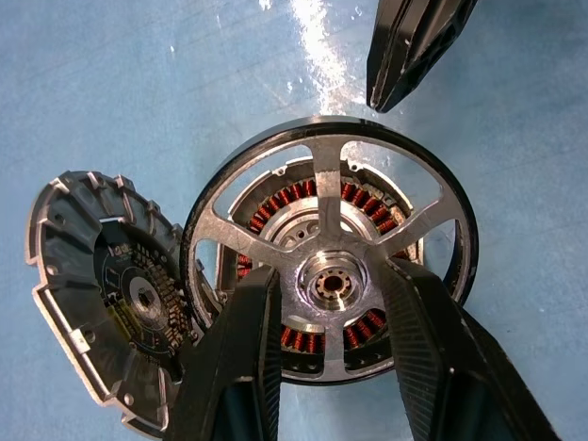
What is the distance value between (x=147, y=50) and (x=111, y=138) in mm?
70

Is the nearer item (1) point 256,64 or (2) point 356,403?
(2) point 356,403

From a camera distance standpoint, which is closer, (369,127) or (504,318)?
(369,127)

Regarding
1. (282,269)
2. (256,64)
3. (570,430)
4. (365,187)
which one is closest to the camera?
(282,269)

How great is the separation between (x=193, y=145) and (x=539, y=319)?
0.203 meters

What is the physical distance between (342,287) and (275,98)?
15.0cm

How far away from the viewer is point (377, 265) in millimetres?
98

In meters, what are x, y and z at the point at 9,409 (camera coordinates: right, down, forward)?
(-0.190, 0.127, 0.246)

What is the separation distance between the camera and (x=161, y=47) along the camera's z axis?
261 millimetres

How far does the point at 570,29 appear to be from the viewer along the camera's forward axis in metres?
0.175

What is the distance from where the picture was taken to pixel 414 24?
0.424 ft

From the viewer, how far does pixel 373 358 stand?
0.354 feet

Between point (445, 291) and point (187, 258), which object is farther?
point (187, 258)

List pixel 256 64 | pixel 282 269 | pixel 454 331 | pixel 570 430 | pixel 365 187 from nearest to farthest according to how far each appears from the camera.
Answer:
pixel 454 331, pixel 282 269, pixel 365 187, pixel 570 430, pixel 256 64

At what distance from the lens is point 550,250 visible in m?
0.162

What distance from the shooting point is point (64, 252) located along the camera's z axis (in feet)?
0.308

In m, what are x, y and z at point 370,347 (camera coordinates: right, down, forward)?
(0.023, 0.037, 0.109)

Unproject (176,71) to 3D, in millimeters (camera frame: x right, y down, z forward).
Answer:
(-79, -101, 250)

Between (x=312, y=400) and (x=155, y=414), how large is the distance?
0.361ft

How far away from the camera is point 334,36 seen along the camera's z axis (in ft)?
0.711

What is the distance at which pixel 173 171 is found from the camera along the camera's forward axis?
228mm

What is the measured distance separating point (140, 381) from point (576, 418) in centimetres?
17.0

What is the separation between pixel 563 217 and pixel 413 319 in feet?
0.436
